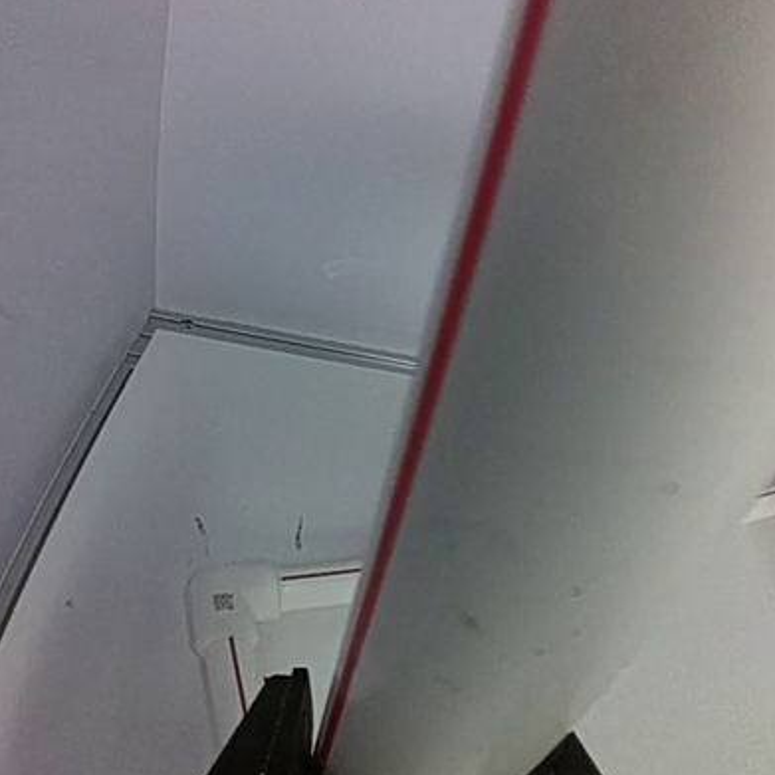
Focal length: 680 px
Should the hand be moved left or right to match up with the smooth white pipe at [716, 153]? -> right
